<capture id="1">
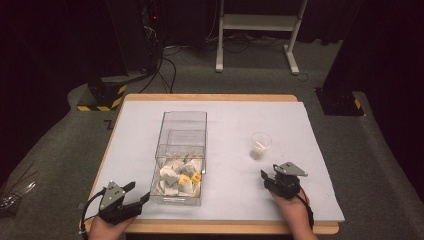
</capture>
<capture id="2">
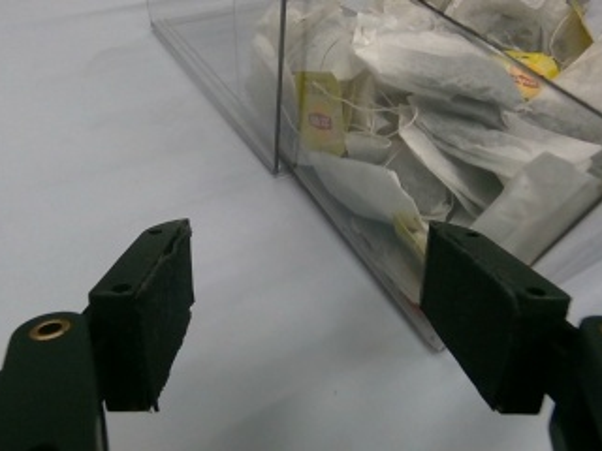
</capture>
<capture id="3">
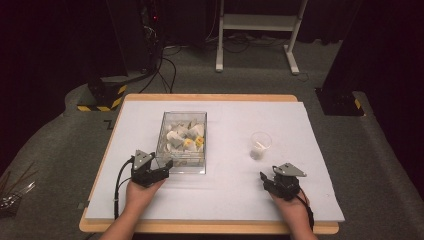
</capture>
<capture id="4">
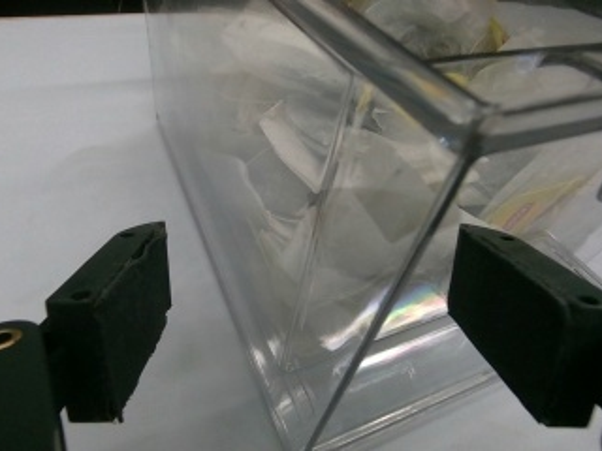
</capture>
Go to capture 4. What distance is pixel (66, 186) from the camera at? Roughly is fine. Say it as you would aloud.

eighteen centimetres

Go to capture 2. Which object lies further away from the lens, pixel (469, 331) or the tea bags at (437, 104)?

the tea bags at (437, 104)

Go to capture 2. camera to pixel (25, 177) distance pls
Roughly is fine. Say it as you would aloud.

nineteen centimetres

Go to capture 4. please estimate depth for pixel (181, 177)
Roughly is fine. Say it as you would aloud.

nineteen centimetres

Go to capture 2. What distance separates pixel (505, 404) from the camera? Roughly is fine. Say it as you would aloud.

seven centimetres

